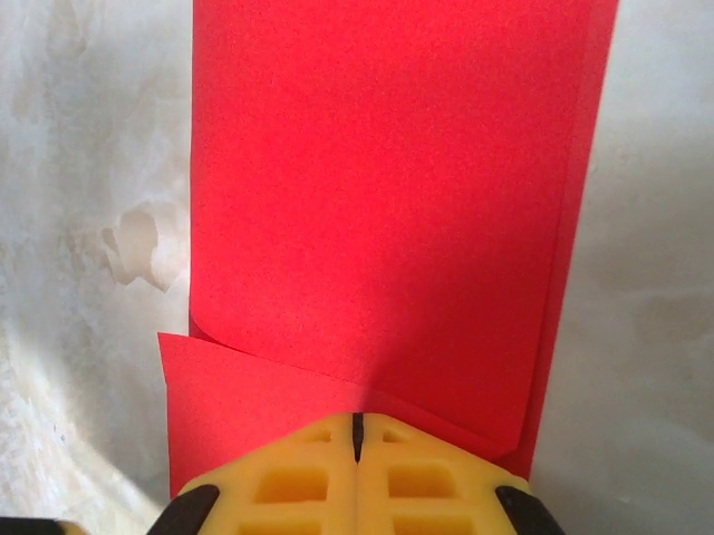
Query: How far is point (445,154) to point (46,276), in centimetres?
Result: 20.6
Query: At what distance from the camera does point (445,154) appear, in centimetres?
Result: 7.8
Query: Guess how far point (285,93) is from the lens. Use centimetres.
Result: 9.9
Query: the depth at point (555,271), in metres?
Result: 0.069
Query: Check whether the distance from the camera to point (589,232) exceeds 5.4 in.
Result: No.
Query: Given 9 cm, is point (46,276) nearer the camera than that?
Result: No.
